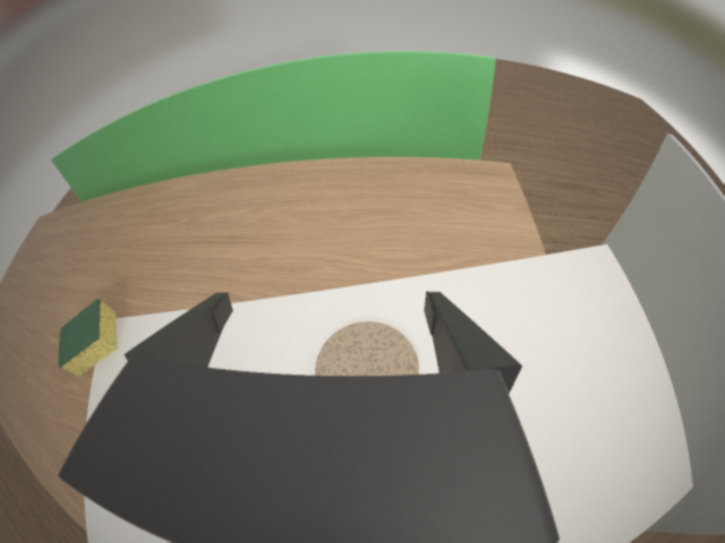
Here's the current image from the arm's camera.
the sponge located at <87, 338> to the coaster located at <367, 352> straight line: 34.0 centimetres
Euclidean the surface at <101, 132>–the surface at <203, 293>: 78.0 centimetres
the coaster located at <367, 352> z distance from camera: 24.9 centimetres
the surface at <56, 213> depth value: 54.7 centimetres
nearer to lens (the sponge located at <87, 338> / the surface at <111, 259>): the sponge located at <87, 338>
the surface at <101, 132> depth (from camera): 55.1 centimetres
the surface at <468, 163> depth estimate: 39.8 centimetres
